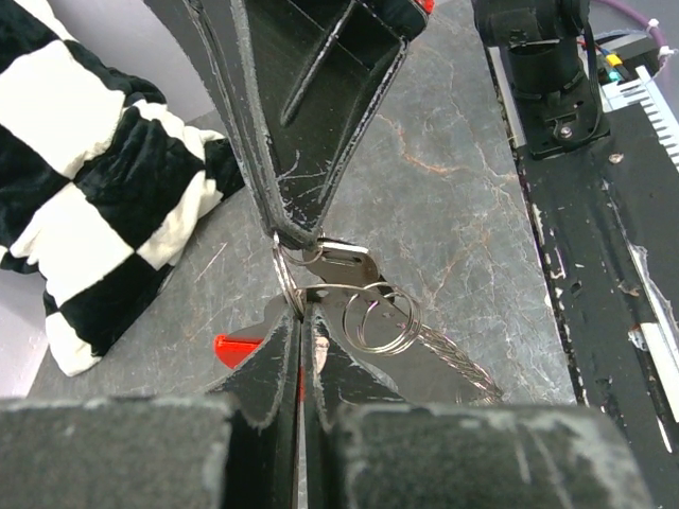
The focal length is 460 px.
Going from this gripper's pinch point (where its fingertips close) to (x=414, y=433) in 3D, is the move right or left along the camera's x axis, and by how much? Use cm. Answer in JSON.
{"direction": "right", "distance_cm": 1.7}

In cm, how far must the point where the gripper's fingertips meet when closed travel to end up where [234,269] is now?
44.7

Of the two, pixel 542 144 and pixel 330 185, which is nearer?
pixel 330 185

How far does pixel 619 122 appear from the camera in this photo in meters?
0.443

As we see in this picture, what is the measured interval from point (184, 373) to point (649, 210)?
0.485 metres

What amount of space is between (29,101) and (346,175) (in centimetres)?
39.9

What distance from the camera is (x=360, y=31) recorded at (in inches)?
6.01

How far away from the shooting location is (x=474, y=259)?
1.430 feet

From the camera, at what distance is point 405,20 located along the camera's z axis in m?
0.153

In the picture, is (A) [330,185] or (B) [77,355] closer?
(A) [330,185]

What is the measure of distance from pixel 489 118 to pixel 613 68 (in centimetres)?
12.5

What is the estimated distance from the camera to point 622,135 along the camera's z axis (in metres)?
0.433

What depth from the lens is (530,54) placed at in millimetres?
446

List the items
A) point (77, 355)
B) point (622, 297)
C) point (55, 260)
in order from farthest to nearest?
point (77, 355) > point (55, 260) > point (622, 297)

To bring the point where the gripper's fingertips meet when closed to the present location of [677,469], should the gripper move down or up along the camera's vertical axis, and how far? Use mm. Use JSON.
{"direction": "down", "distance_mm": 113}

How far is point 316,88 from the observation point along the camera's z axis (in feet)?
0.477

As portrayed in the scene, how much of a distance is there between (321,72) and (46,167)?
53.3 centimetres

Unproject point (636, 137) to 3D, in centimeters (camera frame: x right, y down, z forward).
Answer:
(26.4, -10.5, 42.6)

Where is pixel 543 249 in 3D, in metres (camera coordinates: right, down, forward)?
(0.177, -0.004, 0.411)

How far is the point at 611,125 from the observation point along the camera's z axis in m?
0.445

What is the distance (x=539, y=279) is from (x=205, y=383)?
355 millimetres

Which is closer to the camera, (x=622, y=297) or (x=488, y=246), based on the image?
(x=622, y=297)

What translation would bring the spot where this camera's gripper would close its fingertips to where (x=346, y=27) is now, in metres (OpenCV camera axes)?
(0.014, -0.094, 0.003)

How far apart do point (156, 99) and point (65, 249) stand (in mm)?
301

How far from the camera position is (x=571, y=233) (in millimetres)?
408

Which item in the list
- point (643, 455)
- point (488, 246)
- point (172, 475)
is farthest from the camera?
point (488, 246)

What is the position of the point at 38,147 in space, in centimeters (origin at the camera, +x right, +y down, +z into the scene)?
(-36.9, -13.1, 53.5)
